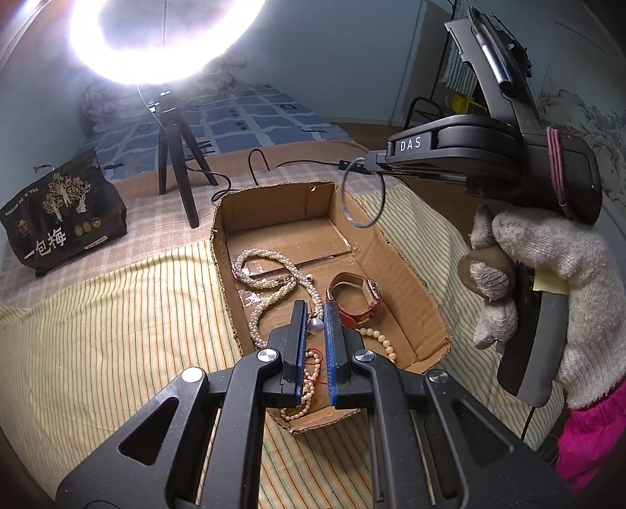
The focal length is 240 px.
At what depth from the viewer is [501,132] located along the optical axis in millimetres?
63

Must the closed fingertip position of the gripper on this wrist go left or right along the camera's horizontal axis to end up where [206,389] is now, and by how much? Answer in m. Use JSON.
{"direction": "left", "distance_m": 0.034}

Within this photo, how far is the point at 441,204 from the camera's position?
111.5cm

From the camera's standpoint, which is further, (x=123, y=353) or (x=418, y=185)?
(x=418, y=185)

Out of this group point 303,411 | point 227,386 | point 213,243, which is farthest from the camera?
point 213,243

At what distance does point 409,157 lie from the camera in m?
0.111

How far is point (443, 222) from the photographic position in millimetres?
394

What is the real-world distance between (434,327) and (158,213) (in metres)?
0.420

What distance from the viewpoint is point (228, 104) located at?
844 mm

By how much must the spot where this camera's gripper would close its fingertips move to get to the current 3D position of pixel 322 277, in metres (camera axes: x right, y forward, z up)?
(0.011, 0.158, -0.001)

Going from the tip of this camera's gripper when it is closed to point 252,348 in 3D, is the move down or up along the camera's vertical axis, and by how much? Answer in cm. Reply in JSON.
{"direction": "down", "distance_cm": 5.5}

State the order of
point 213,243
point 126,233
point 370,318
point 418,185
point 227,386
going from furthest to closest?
1. point 418,185
2. point 126,233
3. point 370,318
4. point 213,243
5. point 227,386

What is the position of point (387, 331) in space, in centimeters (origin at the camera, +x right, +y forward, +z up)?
(8.2, 24.6, -9.3)

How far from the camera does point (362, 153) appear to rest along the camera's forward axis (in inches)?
22.63

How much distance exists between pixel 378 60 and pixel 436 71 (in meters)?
0.688

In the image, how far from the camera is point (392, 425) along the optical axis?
47 mm

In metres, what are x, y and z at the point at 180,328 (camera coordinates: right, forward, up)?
(-0.144, 0.221, -0.088)

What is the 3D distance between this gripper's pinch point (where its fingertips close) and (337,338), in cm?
3.9

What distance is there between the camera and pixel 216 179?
419mm

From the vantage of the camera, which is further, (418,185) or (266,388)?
(418,185)

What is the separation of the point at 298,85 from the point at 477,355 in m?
1.757

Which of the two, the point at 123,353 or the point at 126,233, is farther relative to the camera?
the point at 126,233

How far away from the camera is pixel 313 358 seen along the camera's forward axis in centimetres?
21.6

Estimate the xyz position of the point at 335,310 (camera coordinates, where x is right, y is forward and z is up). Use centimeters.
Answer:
(1.1, 11.5, -3.1)

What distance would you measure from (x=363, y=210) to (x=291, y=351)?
237mm

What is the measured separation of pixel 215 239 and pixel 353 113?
1.918m

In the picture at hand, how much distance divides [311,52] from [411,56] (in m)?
0.920
